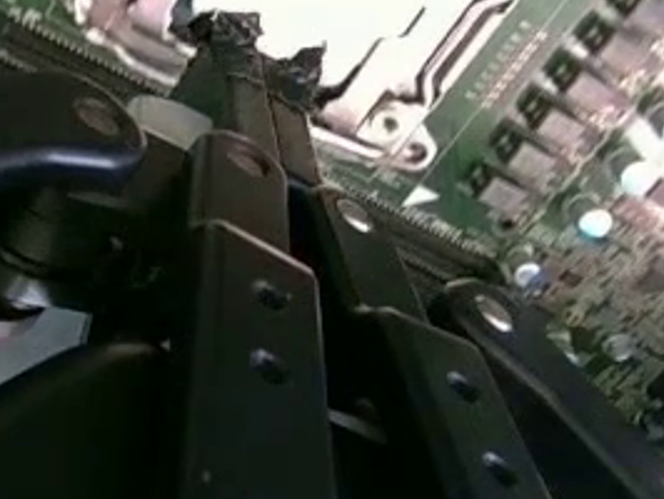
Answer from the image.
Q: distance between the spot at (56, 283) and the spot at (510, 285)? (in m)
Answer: 0.166 m
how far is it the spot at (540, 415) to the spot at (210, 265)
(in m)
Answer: 0.041 m
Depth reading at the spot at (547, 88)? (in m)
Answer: 0.232 m
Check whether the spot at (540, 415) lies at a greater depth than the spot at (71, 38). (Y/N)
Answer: N
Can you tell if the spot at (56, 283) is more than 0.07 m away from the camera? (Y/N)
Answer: Y
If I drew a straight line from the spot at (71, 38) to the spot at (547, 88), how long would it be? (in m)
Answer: 0.108 m
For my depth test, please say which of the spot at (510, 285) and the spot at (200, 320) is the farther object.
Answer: The spot at (510, 285)
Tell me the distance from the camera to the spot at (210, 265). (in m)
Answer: 0.093 m
